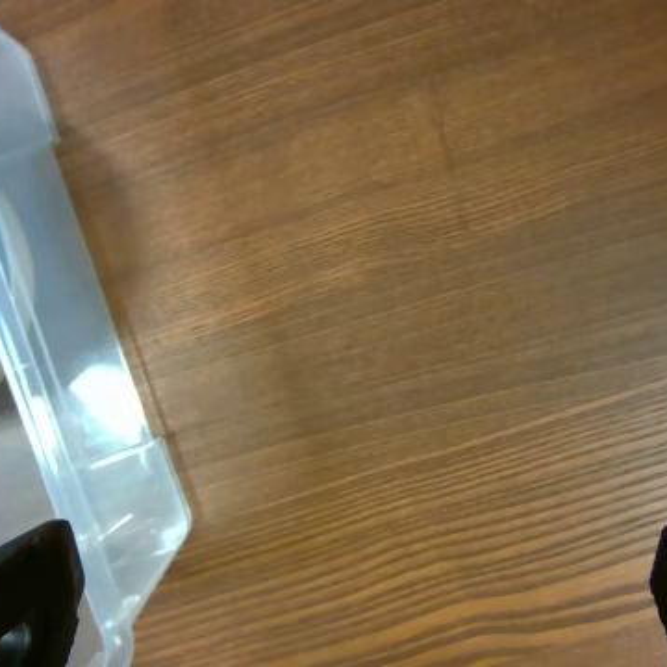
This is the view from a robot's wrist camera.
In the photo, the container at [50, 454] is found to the left of the gripper.
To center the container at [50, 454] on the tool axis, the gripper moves 15 centimetres to the left and 10 centimetres down.
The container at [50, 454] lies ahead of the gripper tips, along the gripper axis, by 15 centimetres.
